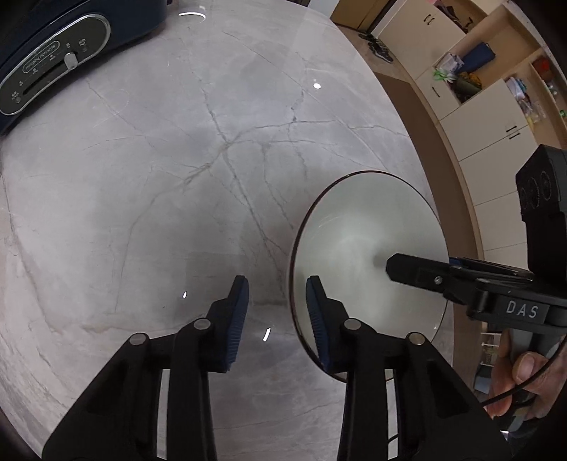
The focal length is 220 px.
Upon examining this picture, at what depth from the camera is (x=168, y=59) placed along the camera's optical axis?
18.7cm

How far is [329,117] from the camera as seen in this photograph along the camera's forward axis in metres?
0.215

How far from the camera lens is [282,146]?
0.190 metres

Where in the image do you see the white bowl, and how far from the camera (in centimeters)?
(369, 248), 15.9 centimeters

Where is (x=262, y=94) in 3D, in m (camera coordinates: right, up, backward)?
(-0.016, 0.140, -0.201)

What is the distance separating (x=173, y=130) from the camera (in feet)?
0.553

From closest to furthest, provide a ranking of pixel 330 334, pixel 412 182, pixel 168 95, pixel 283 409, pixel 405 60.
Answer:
1. pixel 330 334
2. pixel 283 409
3. pixel 168 95
4. pixel 412 182
5. pixel 405 60

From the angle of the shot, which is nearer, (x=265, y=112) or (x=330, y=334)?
(x=330, y=334)

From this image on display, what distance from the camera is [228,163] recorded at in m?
0.174

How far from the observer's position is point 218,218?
162 millimetres

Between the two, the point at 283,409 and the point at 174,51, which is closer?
the point at 283,409

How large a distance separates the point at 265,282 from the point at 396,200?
0.375 feet

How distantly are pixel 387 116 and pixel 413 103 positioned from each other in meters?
2.154

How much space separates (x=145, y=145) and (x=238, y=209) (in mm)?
105

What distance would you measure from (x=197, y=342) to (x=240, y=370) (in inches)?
3.67

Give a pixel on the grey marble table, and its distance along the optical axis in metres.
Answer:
[177, 177], 0.161 metres

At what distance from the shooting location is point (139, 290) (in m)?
0.134

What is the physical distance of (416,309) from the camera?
0.470 ft

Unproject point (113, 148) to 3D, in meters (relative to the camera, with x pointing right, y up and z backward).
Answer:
(-0.150, 0.073, -0.151)
